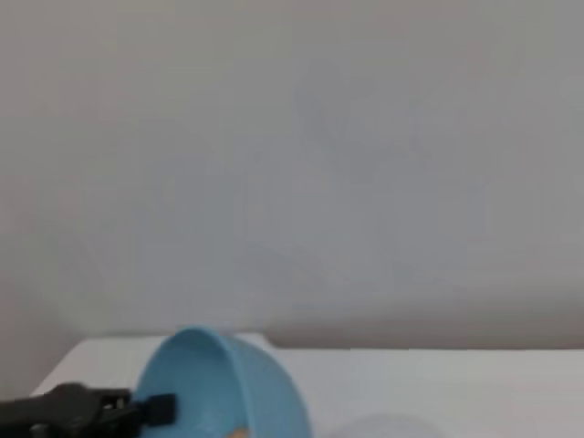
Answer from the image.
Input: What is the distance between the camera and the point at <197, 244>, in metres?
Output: That's 0.623 metres.
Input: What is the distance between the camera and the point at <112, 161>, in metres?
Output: That's 0.577 metres.
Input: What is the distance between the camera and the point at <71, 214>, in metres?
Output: That's 0.649 metres.
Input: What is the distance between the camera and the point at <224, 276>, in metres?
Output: That's 0.640 metres.
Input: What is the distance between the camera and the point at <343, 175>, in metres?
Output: That's 0.513 metres.
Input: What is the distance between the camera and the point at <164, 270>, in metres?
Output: That's 0.659 metres.
